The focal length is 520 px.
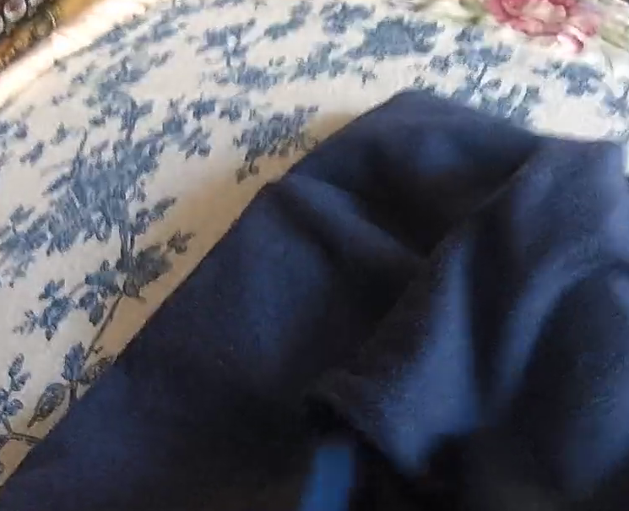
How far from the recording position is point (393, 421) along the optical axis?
3.99 inches

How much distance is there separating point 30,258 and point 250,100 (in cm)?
13.4

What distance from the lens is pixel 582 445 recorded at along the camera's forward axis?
0.313 feet

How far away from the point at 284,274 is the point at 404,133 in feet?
0.251

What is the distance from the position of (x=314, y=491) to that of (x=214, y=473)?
4.8 cm

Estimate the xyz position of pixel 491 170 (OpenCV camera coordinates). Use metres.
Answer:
(0.059, -0.030, 0.168)

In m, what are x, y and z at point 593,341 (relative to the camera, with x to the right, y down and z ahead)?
(0.063, 0.019, 0.105)

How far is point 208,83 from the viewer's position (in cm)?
28.5

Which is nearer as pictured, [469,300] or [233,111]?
[469,300]

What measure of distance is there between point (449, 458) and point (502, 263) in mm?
48

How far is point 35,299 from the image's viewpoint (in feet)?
0.624

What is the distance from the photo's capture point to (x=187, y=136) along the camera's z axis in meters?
0.249

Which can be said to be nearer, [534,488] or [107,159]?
[534,488]

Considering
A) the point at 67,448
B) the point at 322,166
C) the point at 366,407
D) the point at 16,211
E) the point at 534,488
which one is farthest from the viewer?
the point at 16,211

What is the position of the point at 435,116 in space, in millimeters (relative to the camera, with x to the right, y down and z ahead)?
(46, -56, 197)

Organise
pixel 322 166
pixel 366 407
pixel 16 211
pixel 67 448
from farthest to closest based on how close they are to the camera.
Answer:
pixel 16 211 > pixel 322 166 > pixel 67 448 > pixel 366 407

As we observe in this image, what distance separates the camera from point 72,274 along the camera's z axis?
196mm

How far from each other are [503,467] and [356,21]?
30.7 centimetres

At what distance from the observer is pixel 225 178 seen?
0.223 m

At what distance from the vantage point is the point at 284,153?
23.1 cm

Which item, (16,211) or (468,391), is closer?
(468,391)

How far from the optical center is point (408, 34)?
30.7cm

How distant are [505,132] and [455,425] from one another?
0.120m
